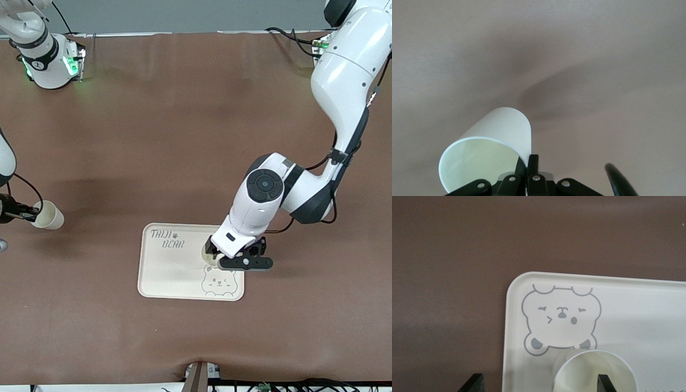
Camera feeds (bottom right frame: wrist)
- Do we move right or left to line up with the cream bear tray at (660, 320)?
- Right
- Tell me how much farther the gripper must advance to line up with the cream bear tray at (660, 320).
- 0.102 metres
